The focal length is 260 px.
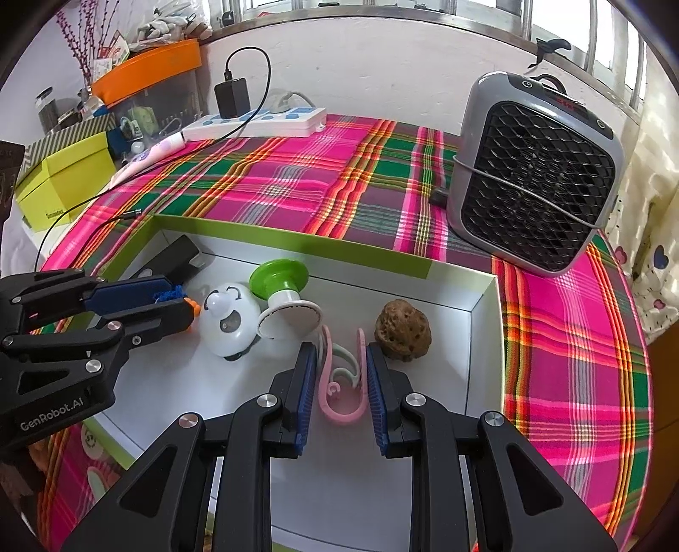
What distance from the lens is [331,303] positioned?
0.498ft

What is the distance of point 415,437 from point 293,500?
0.072 meters

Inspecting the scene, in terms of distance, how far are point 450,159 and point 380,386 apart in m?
0.299

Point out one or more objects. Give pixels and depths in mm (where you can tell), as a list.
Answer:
- pink curved hook (340, 408): 113 mm
- grey fan heater (535, 183): 115 mm
- yellow-green box (60, 187)
- walnut (401, 336): 114 mm

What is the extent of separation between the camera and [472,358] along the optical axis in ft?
0.408

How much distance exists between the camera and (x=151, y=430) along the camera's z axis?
102 millimetres

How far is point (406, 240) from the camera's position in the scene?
18.6 cm

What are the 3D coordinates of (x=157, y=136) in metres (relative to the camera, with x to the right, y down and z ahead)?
(-0.377, -0.309, 0.384)

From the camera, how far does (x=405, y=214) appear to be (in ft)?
0.664

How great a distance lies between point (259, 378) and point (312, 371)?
0.136 ft

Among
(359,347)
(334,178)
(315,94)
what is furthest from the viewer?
(315,94)

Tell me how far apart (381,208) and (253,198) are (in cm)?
11.5

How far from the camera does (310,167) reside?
0.255 meters

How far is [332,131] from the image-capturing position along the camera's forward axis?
0.326m

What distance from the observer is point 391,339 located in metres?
0.117

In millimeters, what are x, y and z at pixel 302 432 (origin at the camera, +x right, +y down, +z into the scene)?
(-11, 46, 72)

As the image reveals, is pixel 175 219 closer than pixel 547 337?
No

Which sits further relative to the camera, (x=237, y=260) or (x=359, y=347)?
(x=237, y=260)
